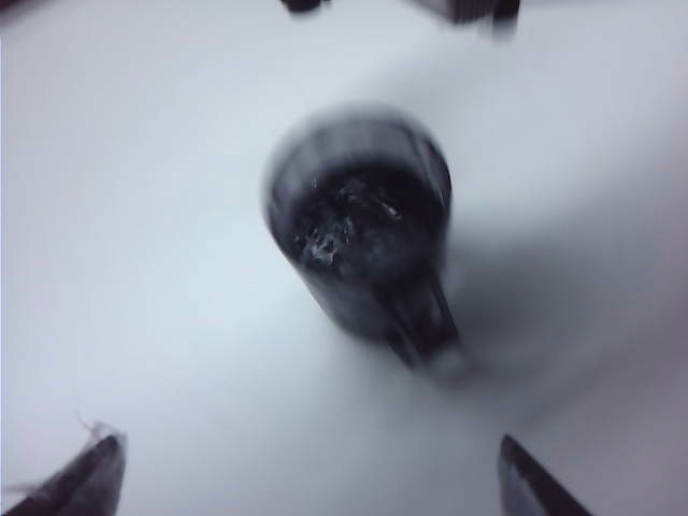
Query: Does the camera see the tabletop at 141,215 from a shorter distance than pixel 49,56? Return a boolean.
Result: true
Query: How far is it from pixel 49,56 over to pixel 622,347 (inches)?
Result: roughly 17.7 inches
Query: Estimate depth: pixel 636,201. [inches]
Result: roughly 10.9 inches
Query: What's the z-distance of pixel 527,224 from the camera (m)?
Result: roughly 0.282 meters
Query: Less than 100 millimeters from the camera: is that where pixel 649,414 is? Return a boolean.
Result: false
